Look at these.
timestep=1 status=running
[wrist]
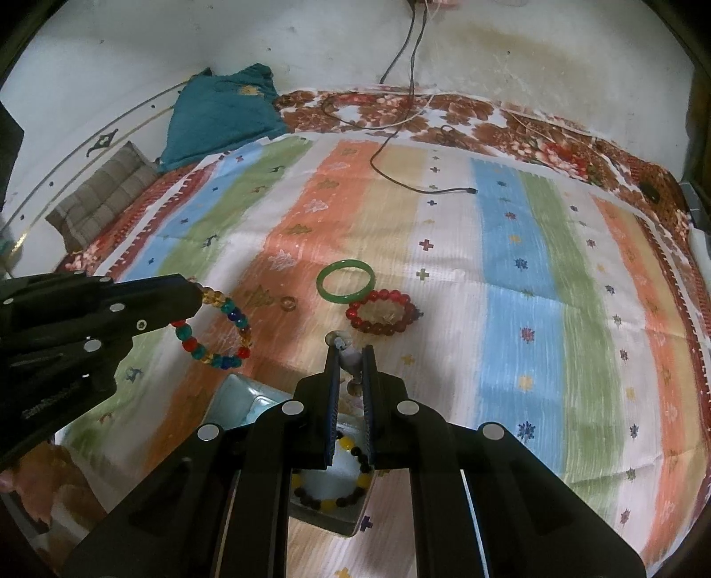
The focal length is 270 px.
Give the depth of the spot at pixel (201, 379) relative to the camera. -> 0.255 m.
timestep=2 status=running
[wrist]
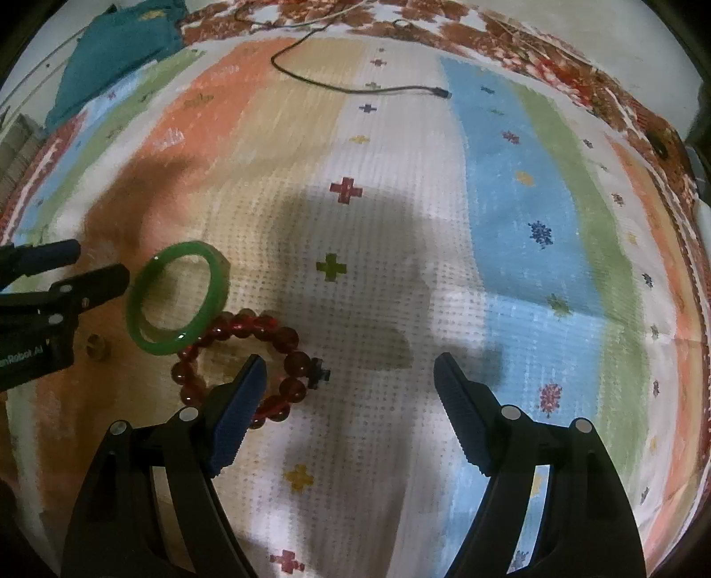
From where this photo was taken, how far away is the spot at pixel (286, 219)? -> 0.155 m.
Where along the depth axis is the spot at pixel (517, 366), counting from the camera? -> 0.128 m.
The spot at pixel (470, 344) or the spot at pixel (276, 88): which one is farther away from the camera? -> The spot at pixel (276, 88).
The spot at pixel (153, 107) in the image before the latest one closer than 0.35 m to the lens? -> No.
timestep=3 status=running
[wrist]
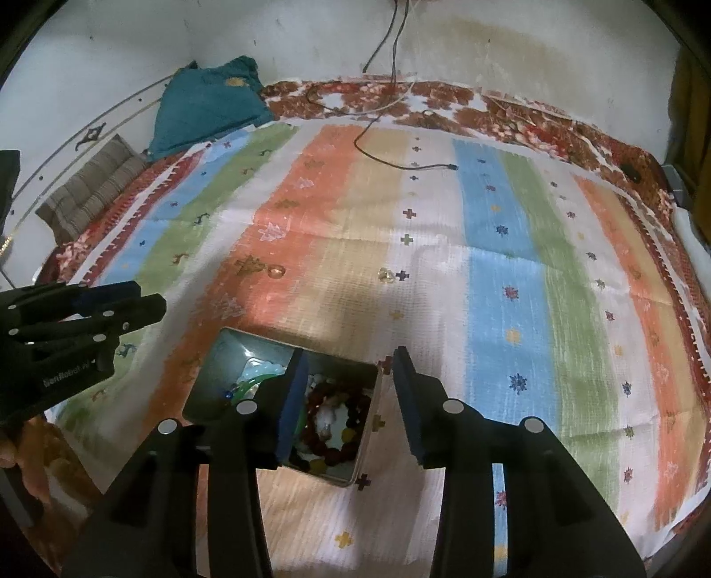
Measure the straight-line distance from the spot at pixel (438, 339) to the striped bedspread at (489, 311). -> 0.072 m.
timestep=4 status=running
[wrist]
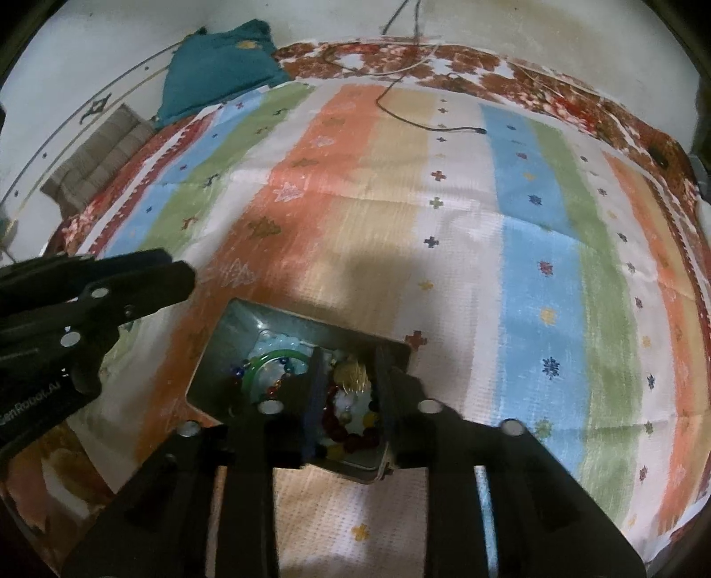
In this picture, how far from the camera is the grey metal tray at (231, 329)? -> 0.196 m.
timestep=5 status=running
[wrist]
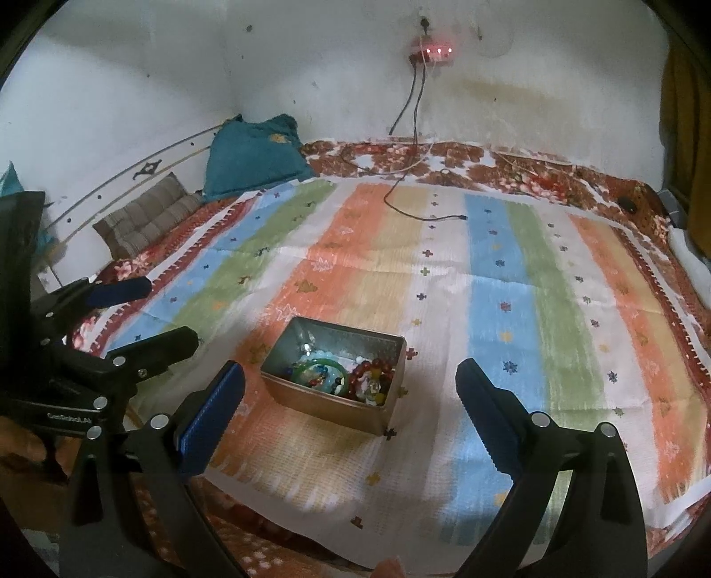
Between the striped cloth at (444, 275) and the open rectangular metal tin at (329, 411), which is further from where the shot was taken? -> The striped cloth.
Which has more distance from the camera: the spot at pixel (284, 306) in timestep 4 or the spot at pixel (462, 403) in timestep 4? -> The spot at pixel (284, 306) in timestep 4.
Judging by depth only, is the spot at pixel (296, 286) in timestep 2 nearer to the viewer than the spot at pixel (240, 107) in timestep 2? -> Yes.
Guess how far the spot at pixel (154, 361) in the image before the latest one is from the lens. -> 0.222 m.
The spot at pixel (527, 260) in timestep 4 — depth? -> 0.258 m.
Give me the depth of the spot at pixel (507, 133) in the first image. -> 0.597 m.
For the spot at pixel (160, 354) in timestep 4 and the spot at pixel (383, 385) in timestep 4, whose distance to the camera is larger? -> The spot at pixel (160, 354) in timestep 4.
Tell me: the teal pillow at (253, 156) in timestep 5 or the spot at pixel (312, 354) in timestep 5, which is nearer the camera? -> The spot at pixel (312, 354) in timestep 5.
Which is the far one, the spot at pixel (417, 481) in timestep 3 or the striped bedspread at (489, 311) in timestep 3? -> The striped bedspread at (489, 311) in timestep 3.
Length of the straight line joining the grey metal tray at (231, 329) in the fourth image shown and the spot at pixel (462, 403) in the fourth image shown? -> 0.193 m.
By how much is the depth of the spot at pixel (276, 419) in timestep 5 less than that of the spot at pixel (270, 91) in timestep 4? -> 0.230 m.
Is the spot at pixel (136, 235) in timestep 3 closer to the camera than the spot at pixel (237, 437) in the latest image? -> No.
